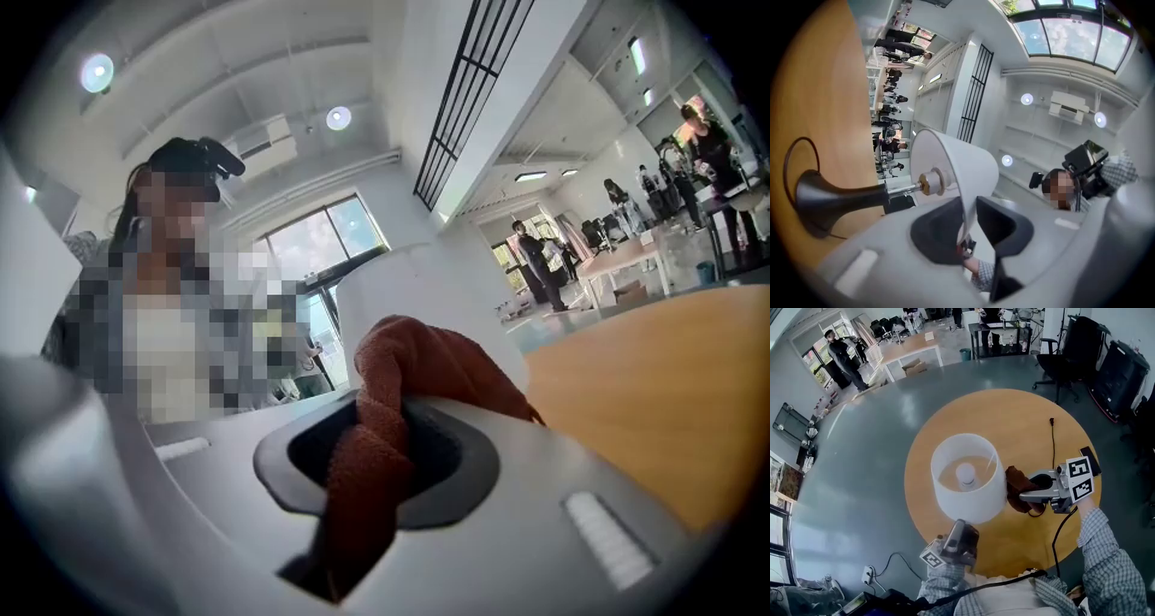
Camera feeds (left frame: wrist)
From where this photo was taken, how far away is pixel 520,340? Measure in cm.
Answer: ~223.2 centimeters
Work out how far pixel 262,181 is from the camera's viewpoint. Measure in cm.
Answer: ~386.1 centimeters
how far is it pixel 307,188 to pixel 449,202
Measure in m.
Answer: ~3.317 meters
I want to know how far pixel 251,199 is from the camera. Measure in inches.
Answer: ~150.7 inches
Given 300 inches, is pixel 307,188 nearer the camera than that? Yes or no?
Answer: Yes
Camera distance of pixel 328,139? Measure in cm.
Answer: ~366.2 centimeters
